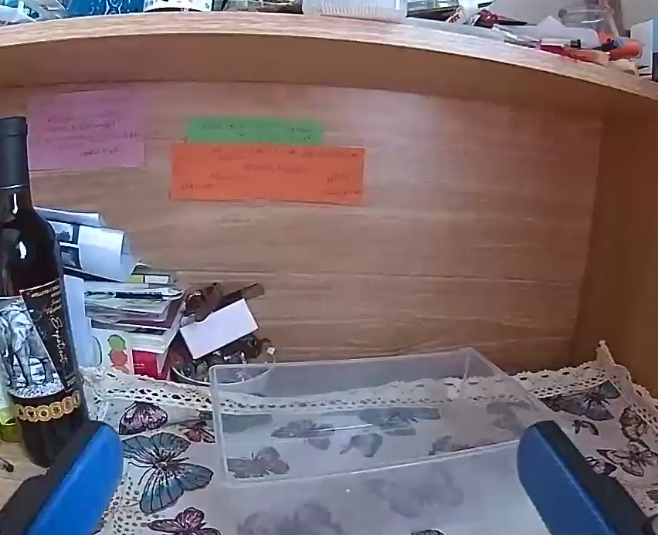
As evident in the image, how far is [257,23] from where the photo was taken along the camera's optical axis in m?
0.258

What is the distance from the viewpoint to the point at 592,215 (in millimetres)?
551

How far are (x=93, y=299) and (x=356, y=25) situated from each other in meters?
0.305

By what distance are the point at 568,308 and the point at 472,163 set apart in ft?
0.793

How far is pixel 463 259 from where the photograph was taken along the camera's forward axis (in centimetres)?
54.6

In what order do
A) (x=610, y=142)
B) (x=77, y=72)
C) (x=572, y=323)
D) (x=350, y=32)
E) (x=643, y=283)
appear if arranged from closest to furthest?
(x=350, y=32) → (x=77, y=72) → (x=643, y=283) → (x=610, y=142) → (x=572, y=323)

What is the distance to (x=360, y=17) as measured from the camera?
0.260 meters

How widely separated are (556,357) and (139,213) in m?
0.561

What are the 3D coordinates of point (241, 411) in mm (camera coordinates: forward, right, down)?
(427, -82, 135)

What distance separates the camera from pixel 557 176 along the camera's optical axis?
0.533m

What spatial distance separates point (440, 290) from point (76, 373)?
1.320 feet

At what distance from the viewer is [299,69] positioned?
0.382 m

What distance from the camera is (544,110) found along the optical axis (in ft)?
1.667

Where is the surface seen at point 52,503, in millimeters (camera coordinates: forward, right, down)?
(70, -52, 44)

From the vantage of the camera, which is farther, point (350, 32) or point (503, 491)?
point (503, 491)

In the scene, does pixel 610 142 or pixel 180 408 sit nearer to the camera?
pixel 180 408

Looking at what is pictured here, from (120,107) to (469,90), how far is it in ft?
1.171

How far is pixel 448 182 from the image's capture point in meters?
0.520

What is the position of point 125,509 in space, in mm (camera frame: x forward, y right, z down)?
(292, -149, 177)

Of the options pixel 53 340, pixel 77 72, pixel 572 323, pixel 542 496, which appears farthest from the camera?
pixel 572 323

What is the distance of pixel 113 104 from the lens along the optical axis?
0.446m

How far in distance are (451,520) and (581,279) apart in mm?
404

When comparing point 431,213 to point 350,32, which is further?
point 431,213
